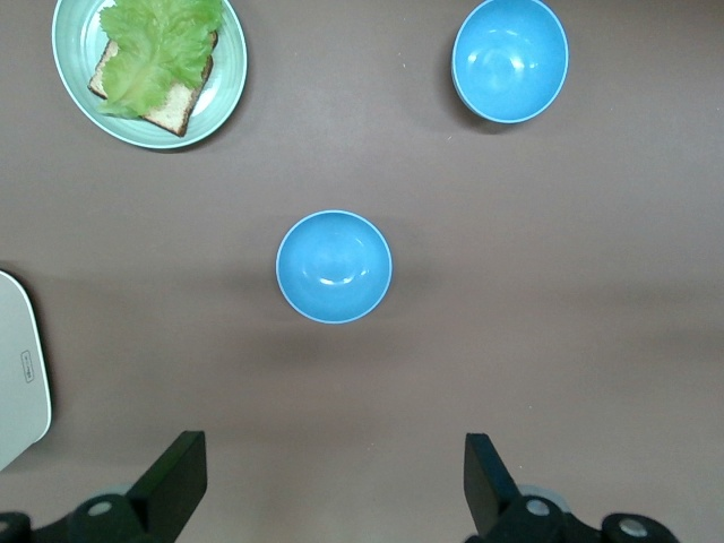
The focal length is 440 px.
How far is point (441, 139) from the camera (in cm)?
54.7
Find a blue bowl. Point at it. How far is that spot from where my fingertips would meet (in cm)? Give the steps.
Where the fingertips would meet: at (338, 442), depth ≈ 16.4 cm
Blue bowl: at (511, 44), depth ≈ 52.5 cm
Ahead = object depth - fingertip depth = 52.5 - 16.4 = 36.1 cm
Right of the fingertips ≈ 18.7 cm
Down from the fingertips ≈ -34.2 cm
Straight-line distance = sqrt(ahead^2 + right^2 + down^2) = sqrt(36.1^2 + 18.7^2 + (-34.2)^2) = 53.1 cm
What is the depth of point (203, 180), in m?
0.528
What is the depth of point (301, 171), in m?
0.538
